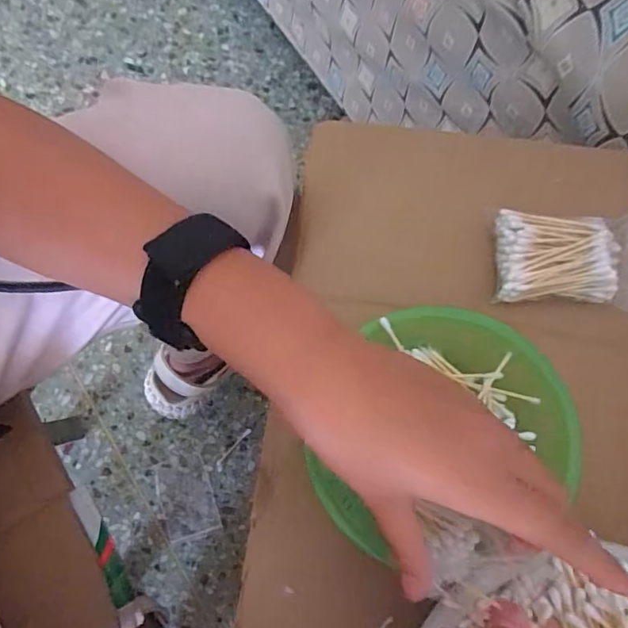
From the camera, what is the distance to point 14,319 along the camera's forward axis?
0.312 metres

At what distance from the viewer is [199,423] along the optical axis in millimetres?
770

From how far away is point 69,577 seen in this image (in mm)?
397

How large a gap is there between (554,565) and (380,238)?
25.9 centimetres

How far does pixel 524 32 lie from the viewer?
546mm

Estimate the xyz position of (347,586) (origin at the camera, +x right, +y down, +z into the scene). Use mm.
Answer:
(21, 176, 318)

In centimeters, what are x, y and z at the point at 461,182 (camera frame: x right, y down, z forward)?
(10.6, -9.4, 42.0)

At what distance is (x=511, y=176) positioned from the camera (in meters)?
0.413

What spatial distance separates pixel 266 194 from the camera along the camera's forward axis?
0.306m

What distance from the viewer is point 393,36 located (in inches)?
27.88

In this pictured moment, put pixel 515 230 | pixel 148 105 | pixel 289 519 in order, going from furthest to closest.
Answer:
pixel 515 230 > pixel 289 519 > pixel 148 105

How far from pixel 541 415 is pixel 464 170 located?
189mm

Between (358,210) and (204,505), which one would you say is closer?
(358,210)

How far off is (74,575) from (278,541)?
8.18 inches

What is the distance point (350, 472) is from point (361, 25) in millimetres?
681

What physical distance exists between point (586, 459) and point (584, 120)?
0.944 feet

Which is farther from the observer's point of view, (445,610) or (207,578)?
(207,578)

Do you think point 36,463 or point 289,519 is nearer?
point 289,519

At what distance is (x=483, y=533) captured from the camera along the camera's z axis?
0.278 m

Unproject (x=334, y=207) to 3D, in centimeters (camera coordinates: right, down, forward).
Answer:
(1.3, -8.3, 44.0)

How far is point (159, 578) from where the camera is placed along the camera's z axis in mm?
690

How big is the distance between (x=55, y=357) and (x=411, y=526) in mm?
270

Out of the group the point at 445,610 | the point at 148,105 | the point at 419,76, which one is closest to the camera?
the point at 445,610
